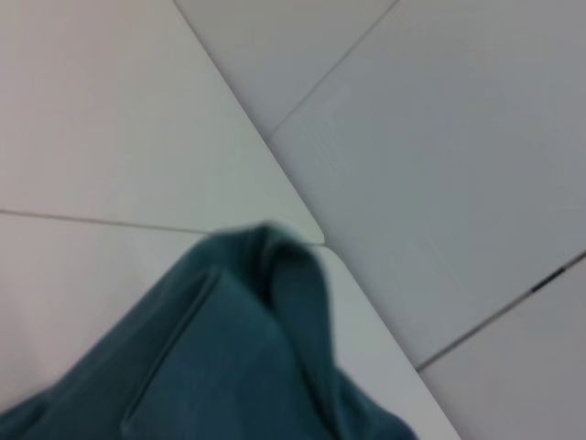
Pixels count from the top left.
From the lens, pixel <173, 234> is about 19 inches away.
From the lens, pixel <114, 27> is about 28 inches away.
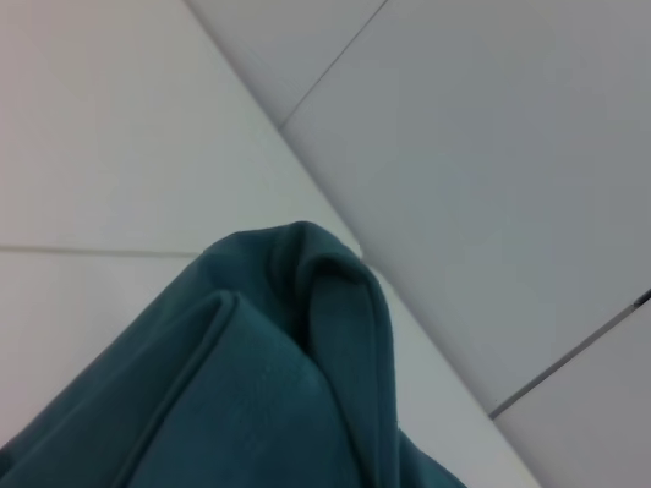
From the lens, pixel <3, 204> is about 17 inches away.
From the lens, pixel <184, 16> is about 35 inches away.
